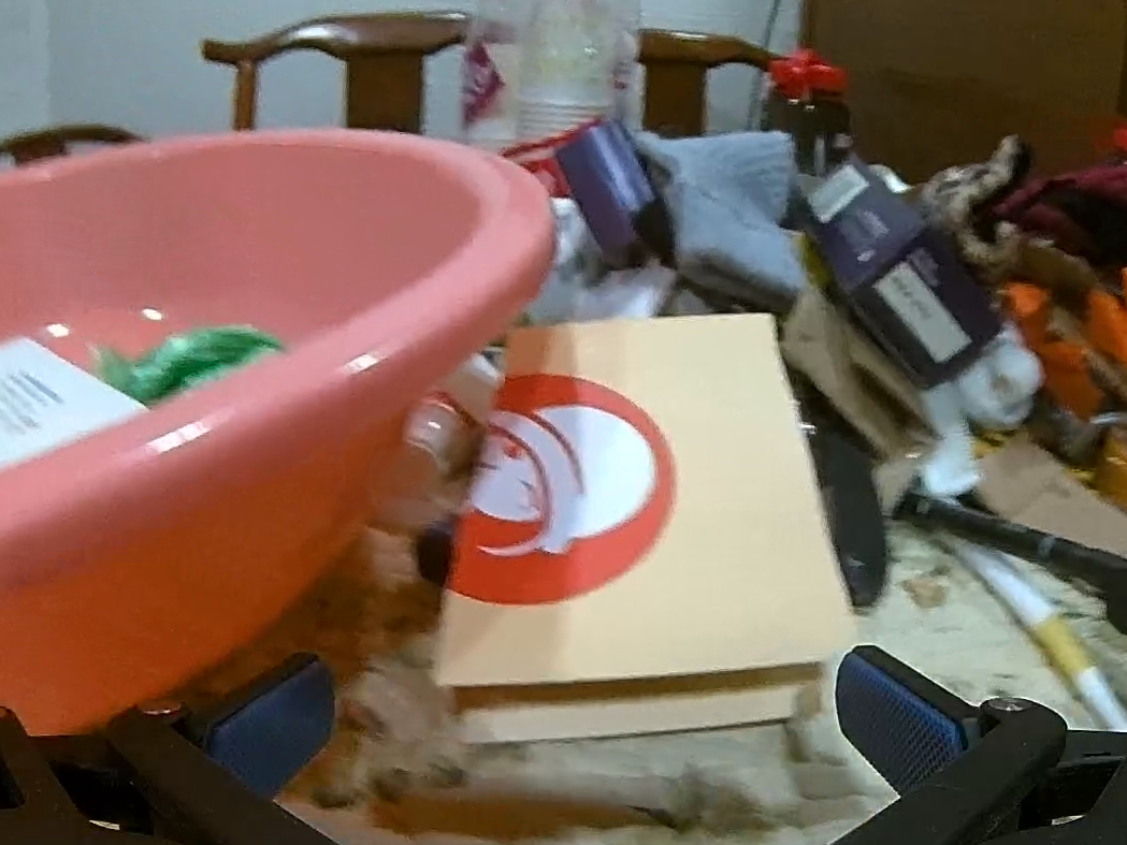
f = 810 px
Q: If I put my fingers on the left side of the red round logo, from the camera's view, are they between the red round logo and the white card @ column 10, row 404?
A: Yes.
Q: Would it be a mistake to describe the red round logo as being to the left of the white card @ column 10, row 404 in this photo?
A: Yes.
